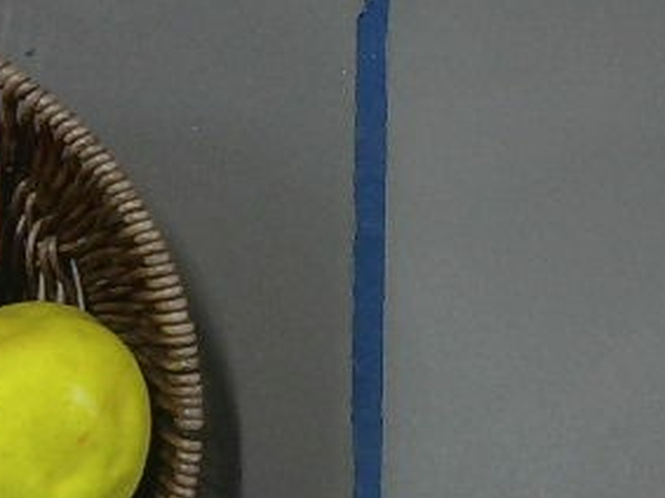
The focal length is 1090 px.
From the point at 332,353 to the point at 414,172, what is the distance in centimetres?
6.3

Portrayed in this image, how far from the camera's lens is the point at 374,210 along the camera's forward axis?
34.3 centimetres

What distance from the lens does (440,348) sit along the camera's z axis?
0.346 m

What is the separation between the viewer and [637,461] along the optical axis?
0.341 metres

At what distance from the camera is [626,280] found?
1.091ft

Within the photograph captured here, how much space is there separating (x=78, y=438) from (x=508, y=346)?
0.428ft

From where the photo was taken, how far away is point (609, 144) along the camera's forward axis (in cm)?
32.7

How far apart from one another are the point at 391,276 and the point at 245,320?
0.049 m

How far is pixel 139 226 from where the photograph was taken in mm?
309

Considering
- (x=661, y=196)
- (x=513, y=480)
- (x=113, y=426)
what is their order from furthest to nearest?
(x=513, y=480) > (x=661, y=196) > (x=113, y=426)

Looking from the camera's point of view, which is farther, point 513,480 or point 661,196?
point 513,480

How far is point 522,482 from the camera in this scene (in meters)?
0.348

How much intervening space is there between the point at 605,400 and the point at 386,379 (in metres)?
0.069

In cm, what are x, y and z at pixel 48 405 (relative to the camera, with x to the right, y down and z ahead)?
(-7.1, 3.9, 28.9)

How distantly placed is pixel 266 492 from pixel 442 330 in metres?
0.078

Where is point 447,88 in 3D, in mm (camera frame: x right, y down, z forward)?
(36, -50, 333)

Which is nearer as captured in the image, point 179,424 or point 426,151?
point 179,424

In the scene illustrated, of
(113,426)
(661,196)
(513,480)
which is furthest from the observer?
(513,480)

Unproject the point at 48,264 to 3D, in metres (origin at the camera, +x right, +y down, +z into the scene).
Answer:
(-0.088, 0.004, 0.354)

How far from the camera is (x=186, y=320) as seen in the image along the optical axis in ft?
1.027

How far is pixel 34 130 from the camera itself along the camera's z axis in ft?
1.060

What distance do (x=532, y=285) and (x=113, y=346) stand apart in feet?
0.412

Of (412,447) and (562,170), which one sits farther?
(412,447)
